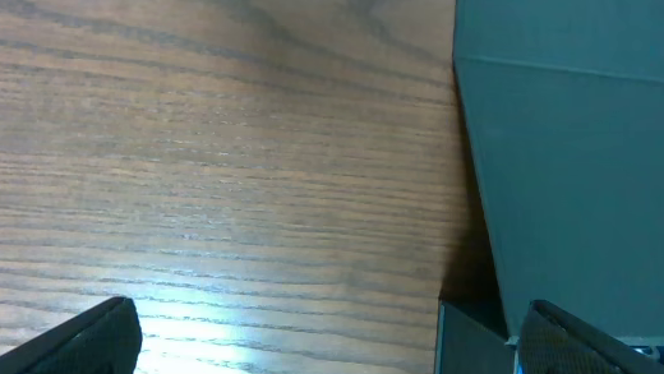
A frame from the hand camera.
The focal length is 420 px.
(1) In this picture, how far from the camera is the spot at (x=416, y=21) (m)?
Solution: 0.278m.
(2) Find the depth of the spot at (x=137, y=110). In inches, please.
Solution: 9.8in.
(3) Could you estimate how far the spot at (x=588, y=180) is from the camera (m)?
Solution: 0.252m.
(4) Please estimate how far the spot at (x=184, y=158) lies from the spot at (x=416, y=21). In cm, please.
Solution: 17.8cm.
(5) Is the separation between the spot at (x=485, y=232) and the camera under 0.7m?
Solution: Yes.
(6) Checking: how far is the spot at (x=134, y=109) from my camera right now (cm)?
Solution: 24.8cm.
